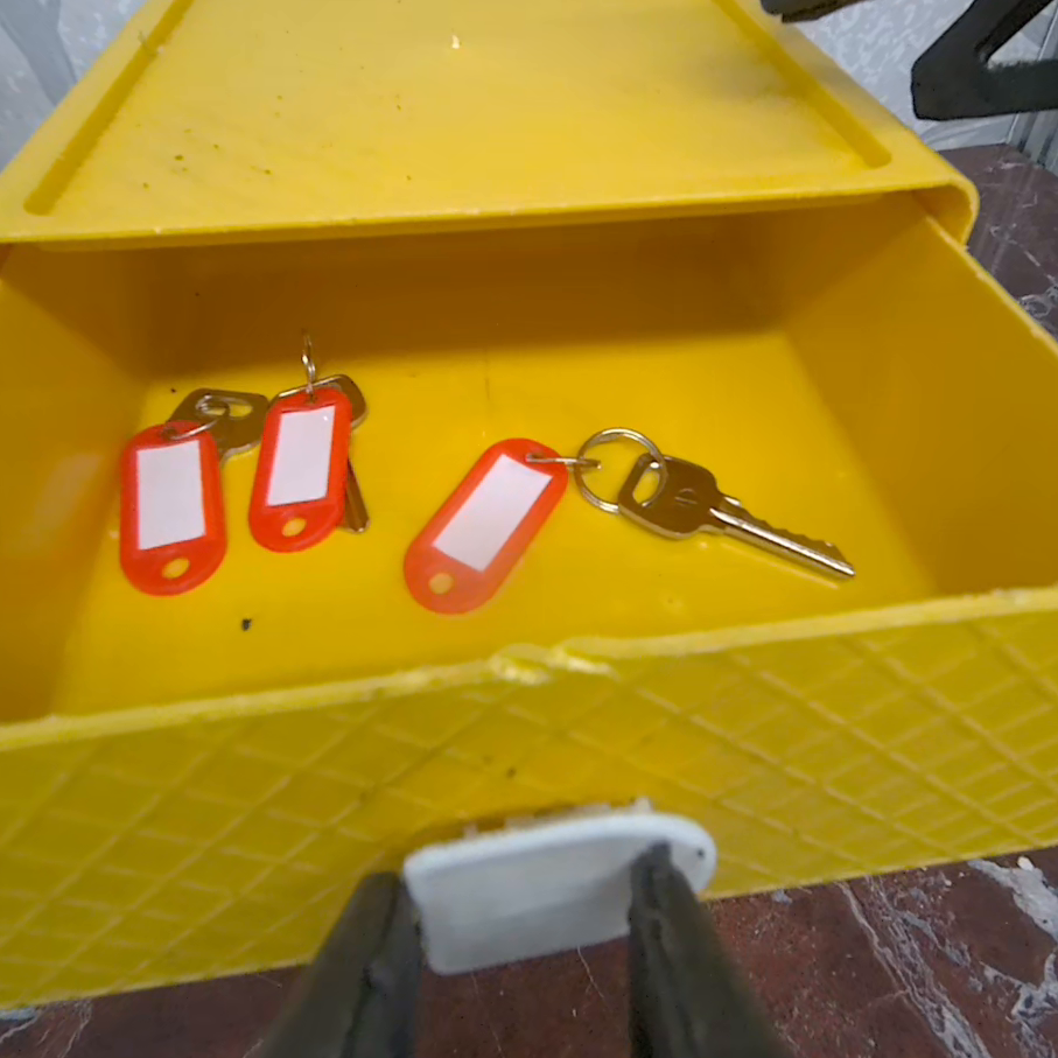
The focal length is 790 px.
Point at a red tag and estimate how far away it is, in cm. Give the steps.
Location: (482, 530)
Edges: (424, 606), (548, 446)
Size in pixels = √((548 − 424)² + (606 − 446)²) = 202 px
Physical size ≈ 4.6 cm
Depth = focal length × physical size ÷ size in pixels = 790 × 4.6 ÷ 202 = 18.0 cm
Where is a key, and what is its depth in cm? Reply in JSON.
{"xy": [684, 510], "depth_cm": 17.3}
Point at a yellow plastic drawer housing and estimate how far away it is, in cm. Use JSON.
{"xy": [497, 160], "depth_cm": 16.1}
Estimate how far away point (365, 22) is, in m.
0.225
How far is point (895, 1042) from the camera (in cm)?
24.4
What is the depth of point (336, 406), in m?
0.194
